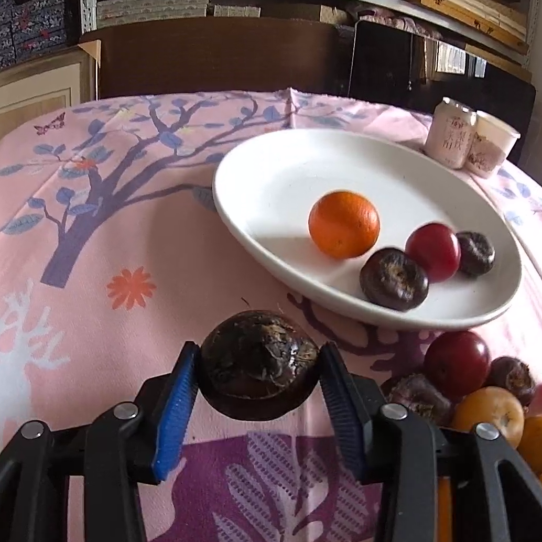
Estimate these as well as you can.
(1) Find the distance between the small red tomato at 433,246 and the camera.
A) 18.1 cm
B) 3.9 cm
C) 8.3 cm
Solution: A
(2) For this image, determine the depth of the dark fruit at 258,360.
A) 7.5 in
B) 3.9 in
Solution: B
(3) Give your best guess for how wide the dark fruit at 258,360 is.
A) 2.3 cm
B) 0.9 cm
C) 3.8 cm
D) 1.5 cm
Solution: C
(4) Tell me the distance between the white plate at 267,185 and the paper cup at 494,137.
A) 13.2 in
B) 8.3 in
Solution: A
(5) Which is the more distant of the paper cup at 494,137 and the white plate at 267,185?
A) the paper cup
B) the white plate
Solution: A
